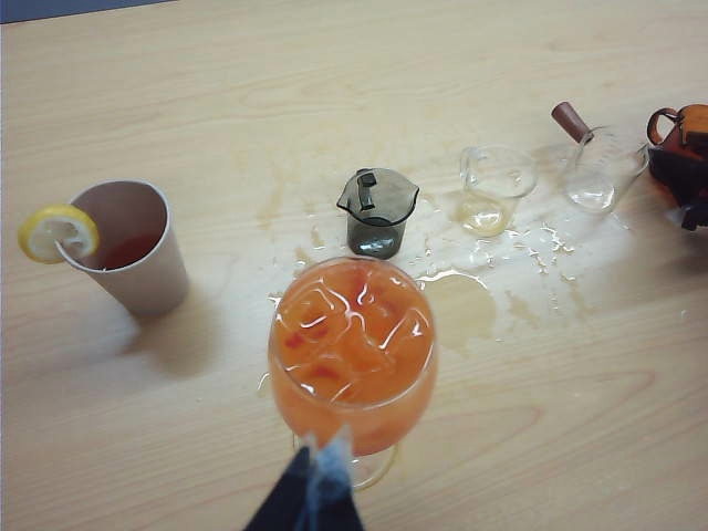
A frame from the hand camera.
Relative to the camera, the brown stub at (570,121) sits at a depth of 48.3 centimeters.
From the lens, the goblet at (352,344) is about 19.6 centimeters away.
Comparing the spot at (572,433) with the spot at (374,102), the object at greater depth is the spot at (374,102).
